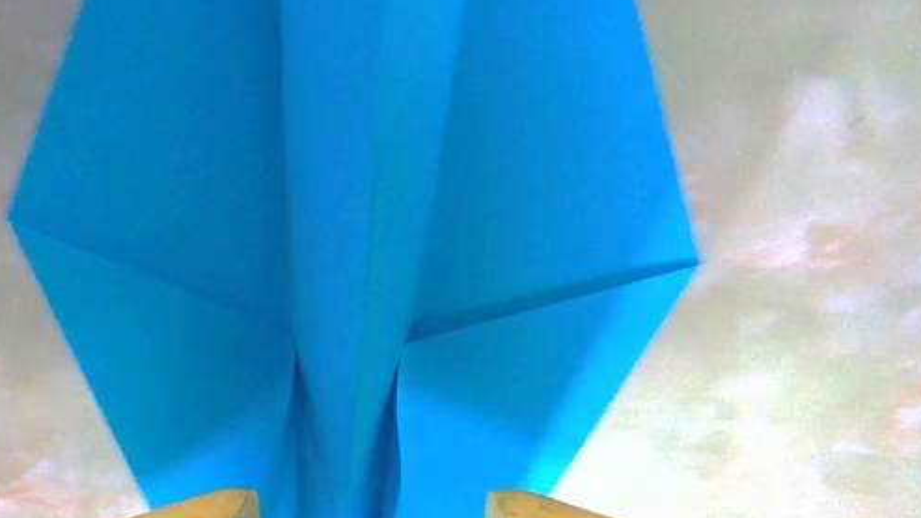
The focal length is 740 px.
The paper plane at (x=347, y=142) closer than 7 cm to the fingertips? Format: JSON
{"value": true}
